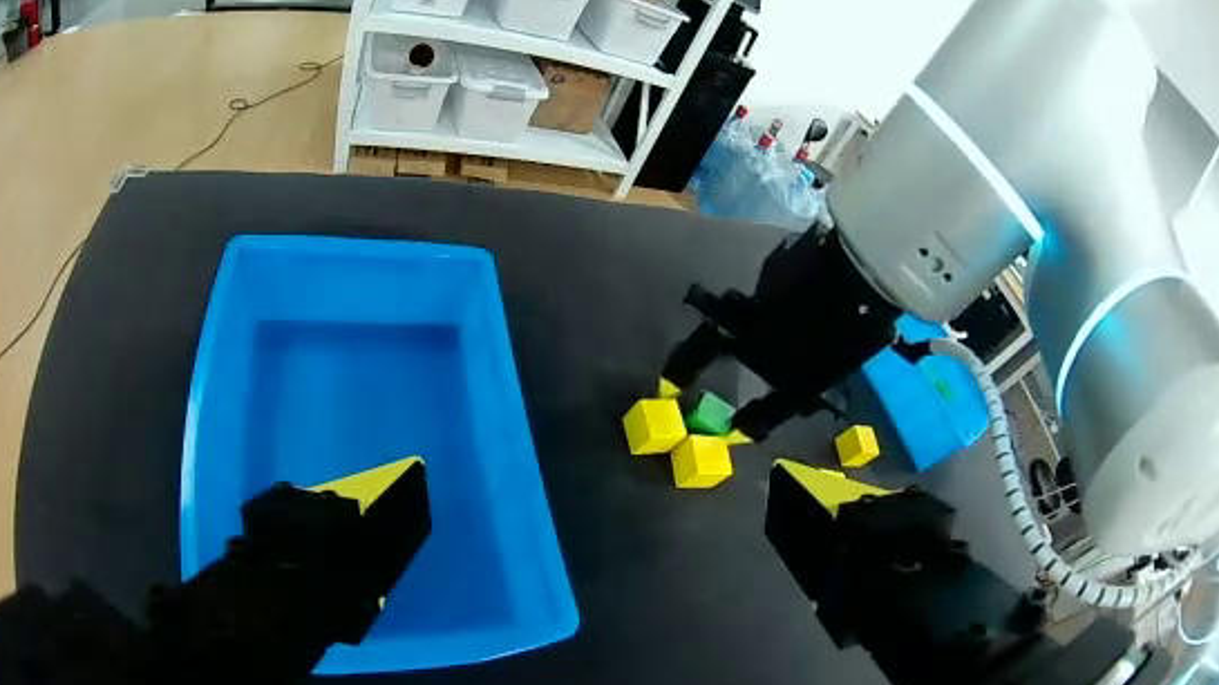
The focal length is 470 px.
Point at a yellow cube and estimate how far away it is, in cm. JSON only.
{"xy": [651, 424], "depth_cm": 31.3}
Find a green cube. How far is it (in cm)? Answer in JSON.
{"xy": [712, 417], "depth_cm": 33.9}
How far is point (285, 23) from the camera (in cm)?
178.9
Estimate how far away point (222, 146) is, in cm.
117.7
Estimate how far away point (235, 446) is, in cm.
19.8
